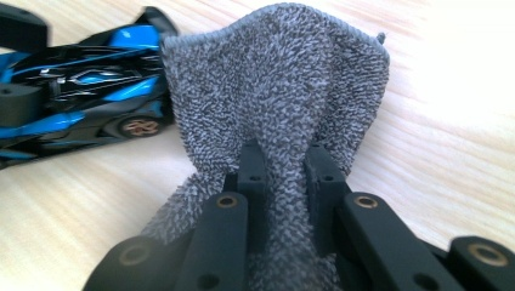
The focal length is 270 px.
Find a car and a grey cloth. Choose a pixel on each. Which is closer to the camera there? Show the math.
Car: pixel (84, 95), depth ≈ 13.4 cm
Grey cloth: pixel (277, 79), depth ≈ 9.3 cm
Compare the depths: 9.3 < 13.4
Answer: grey cloth
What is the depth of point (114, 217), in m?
0.136
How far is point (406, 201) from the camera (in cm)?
13.2
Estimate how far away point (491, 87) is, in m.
0.155
